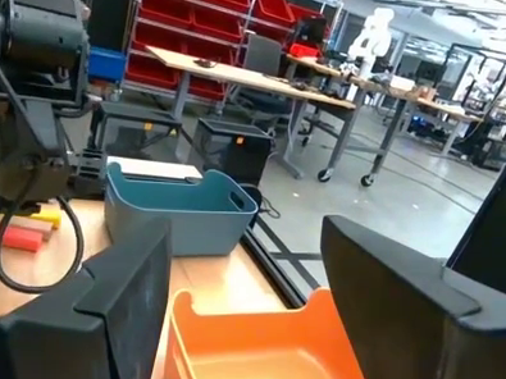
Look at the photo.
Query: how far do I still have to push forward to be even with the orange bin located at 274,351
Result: Close to 9.3 in.
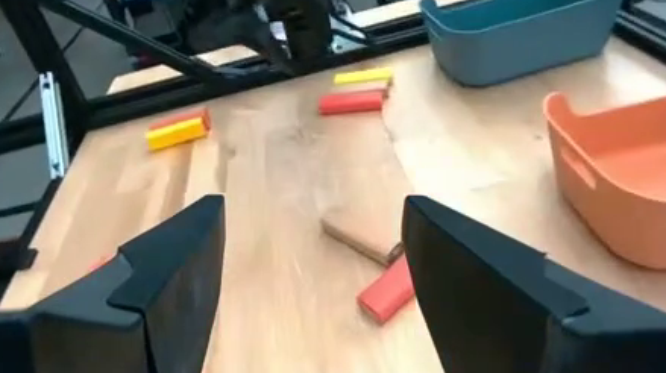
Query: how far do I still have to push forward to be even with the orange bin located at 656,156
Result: Close to 11.0 in.
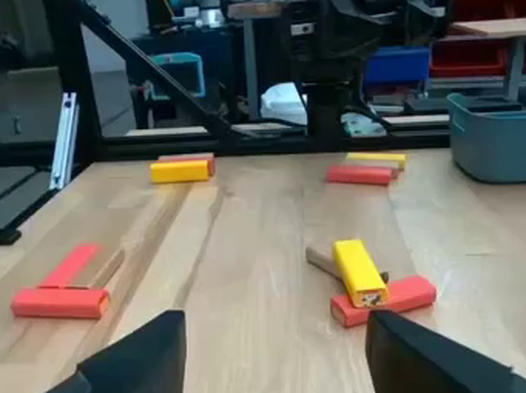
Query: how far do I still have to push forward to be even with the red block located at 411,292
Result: Close to 9.2 in.
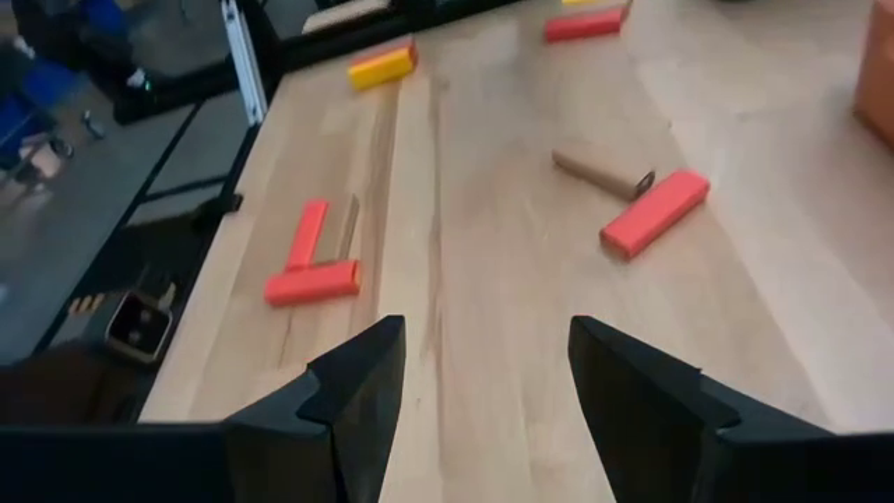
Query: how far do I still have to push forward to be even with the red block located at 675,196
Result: Close to 7.5 in.
